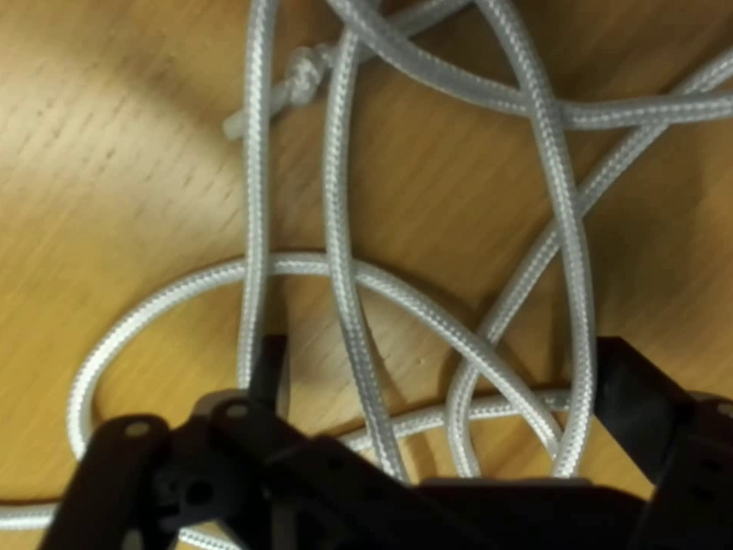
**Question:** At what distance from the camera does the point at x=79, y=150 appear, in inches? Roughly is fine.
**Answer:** Looks like 5 inches.

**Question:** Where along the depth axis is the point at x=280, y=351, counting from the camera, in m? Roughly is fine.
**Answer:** The point at x=280, y=351 sits about 0.14 meters away.

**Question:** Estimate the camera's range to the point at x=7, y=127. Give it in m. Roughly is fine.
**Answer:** Around 0.14 meters.

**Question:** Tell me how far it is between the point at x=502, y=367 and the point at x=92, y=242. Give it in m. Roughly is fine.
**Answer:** It's about 0.12 meters.

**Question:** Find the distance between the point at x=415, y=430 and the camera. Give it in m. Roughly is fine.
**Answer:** The camera is 0.17 meters from the point at x=415, y=430.

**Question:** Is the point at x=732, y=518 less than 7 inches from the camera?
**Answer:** Yes.

